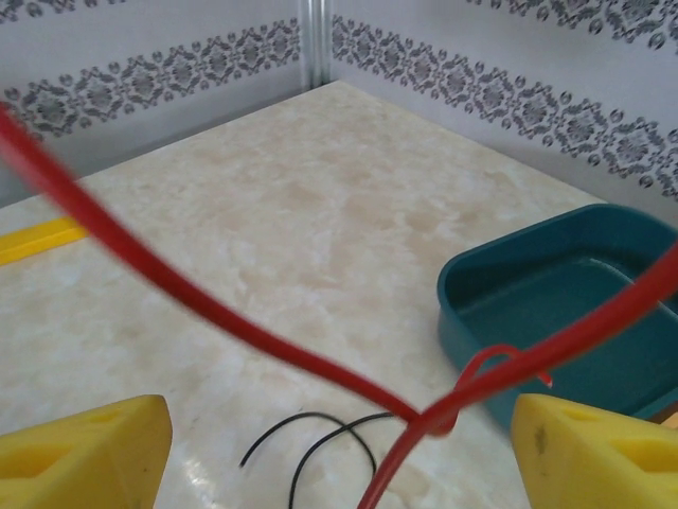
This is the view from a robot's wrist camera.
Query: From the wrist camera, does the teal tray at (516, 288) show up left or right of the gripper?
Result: right
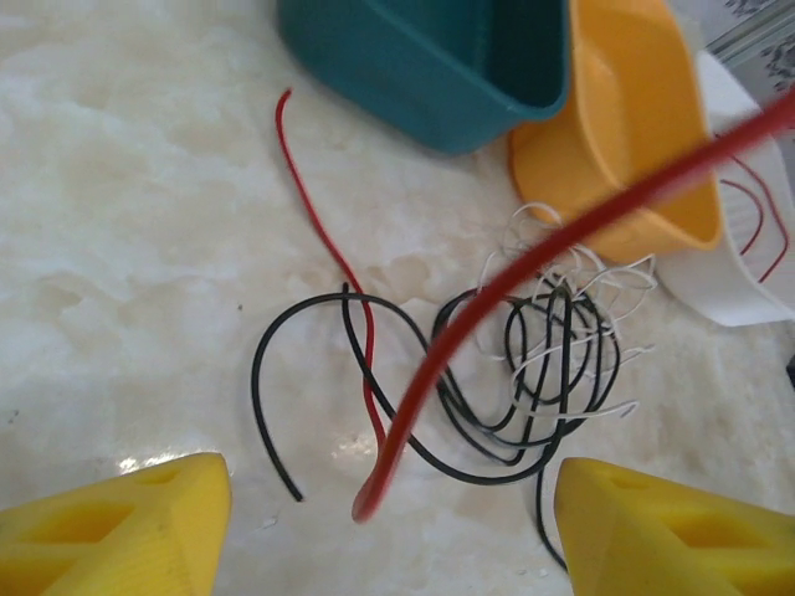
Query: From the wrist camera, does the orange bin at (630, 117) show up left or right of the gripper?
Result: right
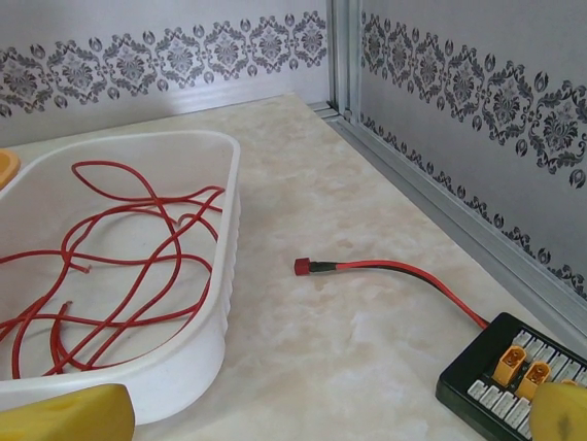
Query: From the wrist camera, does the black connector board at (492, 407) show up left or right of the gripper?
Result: right
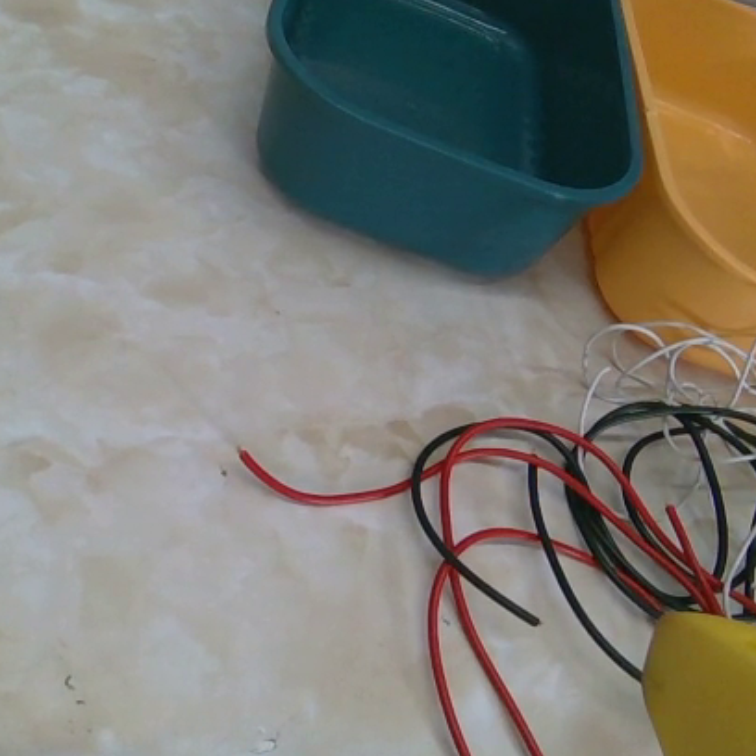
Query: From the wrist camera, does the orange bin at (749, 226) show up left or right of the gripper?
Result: right
